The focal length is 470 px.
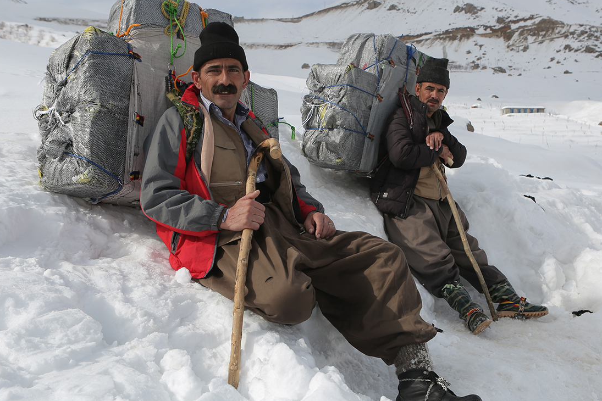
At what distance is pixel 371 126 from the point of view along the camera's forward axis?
3.95m

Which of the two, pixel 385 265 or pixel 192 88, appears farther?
pixel 192 88

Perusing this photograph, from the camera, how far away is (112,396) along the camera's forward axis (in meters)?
1.43

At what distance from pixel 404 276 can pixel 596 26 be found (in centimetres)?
4374

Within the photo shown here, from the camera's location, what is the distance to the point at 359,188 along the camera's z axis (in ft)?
13.7

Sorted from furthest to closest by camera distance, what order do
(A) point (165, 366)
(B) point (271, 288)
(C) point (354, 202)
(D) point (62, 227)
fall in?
(C) point (354, 202) → (D) point (62, 227) → (B) point (271, 288) → (A) point (165, 366)

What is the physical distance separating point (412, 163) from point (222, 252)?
1.84 m

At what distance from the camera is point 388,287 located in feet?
7.32

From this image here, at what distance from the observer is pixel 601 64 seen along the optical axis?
2873cm

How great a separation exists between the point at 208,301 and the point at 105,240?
2.60ft

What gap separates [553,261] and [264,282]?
2.70 meters

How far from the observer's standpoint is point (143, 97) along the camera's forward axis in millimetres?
2882

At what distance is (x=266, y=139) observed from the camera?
260cm

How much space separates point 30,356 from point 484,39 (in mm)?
39072

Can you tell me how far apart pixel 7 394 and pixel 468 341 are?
238cm

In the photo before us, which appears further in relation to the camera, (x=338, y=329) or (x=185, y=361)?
(x=338, y=329)

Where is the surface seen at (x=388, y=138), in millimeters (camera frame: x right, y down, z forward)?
(696, -495, 3680)

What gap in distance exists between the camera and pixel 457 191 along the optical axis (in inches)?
169

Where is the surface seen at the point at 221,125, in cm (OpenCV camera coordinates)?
(-43, -42, 263)

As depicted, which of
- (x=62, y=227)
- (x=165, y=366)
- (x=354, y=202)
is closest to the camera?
(x=165, y=366)

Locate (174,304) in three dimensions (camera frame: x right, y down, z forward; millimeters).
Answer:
(-552, 458, 2110)

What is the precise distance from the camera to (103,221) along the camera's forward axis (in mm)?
2717

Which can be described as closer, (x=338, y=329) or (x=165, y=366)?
(x=165, y=366)
